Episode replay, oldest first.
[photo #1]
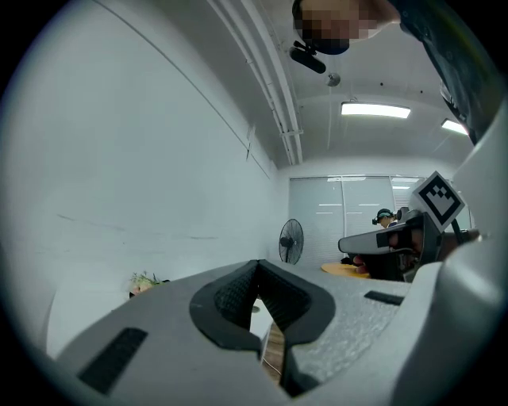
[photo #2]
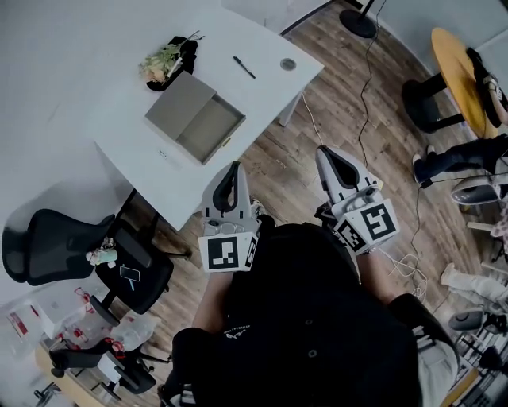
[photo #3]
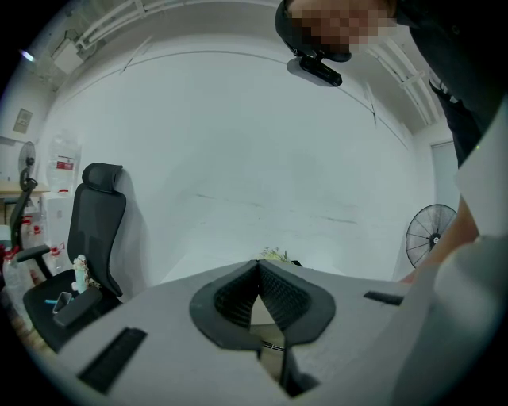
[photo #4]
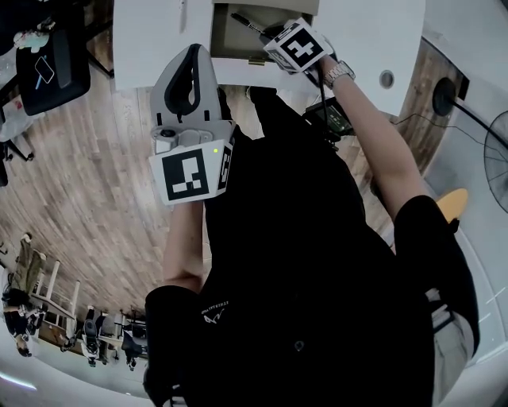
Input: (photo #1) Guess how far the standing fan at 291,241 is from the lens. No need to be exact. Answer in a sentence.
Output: It's 199 centimeters away.
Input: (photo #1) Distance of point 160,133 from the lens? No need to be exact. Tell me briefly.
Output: Looks like 55 centimeters.
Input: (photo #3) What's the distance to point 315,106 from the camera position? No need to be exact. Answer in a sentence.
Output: The depth is 64 centimeters.
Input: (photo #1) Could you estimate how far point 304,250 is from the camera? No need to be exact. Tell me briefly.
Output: Approximately 219 centimeters.
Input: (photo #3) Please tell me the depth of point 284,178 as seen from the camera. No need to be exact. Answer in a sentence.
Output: Its depth is about 62 centimeters.
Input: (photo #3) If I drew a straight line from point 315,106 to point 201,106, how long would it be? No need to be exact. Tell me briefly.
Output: ~74 centimeters
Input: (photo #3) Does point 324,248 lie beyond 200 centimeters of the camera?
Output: no
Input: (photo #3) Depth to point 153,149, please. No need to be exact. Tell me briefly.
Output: Somewhere near 51 centimeters.
